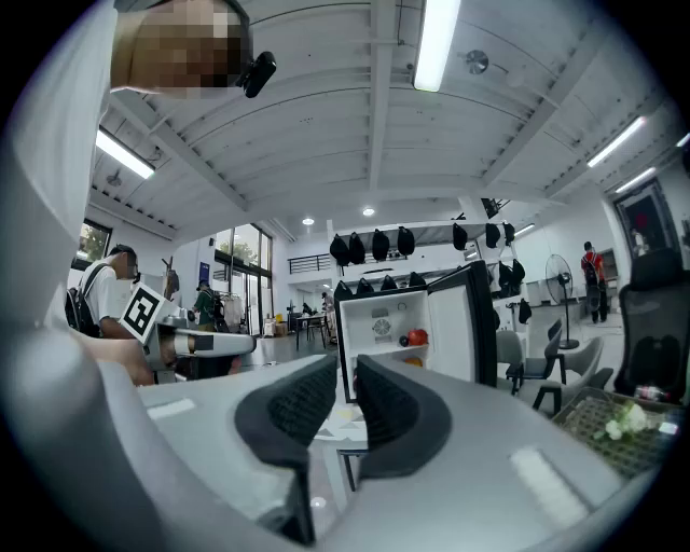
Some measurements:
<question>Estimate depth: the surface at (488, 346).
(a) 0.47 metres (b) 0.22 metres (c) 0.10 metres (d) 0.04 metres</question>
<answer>(b) 0.22 metres</answer>
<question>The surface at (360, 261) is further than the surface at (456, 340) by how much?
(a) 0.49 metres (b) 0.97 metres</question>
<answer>(b) 0.97 metres</answer>
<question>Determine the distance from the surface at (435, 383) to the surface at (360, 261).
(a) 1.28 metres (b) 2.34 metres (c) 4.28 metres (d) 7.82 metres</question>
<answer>(a) 1.28 metres</answer>
